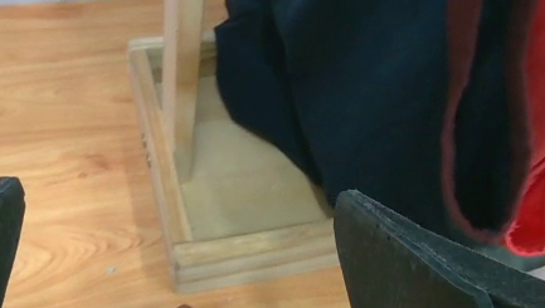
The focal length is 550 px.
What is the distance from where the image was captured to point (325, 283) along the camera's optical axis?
1.444 ft

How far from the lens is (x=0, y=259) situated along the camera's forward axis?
12.5 centimetres

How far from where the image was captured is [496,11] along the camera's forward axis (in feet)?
0.822

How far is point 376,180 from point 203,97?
232mm

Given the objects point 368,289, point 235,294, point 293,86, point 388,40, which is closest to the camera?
point 368,289

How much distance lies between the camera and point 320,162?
0.429m

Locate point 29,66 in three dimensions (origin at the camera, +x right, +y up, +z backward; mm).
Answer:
(-251, 91, -528)

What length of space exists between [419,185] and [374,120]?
4.5 cm

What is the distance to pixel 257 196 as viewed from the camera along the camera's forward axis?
475 mm

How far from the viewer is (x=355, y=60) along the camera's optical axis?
0.343 m

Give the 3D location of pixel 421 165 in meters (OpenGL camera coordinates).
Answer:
(0.080, -0.006, -0.316)

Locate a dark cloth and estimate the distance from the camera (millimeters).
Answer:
[341, 13], 328 millimeters

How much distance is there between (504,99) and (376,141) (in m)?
0.085

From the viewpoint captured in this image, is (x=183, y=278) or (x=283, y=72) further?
(x=283, y=72)

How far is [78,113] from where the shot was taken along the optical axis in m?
0.501

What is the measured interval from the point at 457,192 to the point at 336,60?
0.404 ft

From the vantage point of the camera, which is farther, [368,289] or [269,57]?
[269,57]

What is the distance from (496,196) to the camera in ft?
0.908
